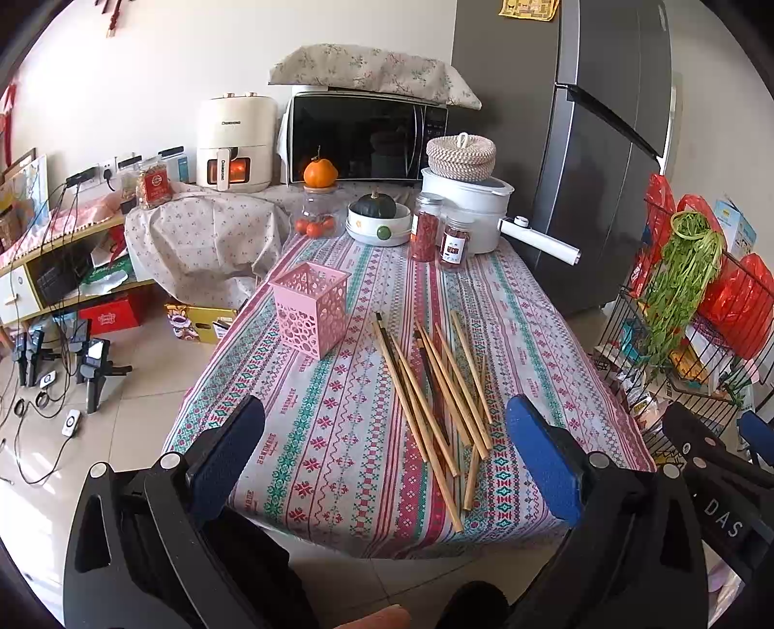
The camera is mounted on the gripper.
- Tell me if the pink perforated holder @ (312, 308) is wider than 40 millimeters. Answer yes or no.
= yes
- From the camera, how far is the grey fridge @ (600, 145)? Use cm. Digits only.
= 60.6
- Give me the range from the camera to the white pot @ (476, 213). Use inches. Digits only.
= 24.9
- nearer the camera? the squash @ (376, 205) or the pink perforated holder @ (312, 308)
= pink perforated holder
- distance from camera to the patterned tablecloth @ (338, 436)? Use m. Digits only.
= 0.300
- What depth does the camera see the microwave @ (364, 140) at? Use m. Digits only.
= 0.721
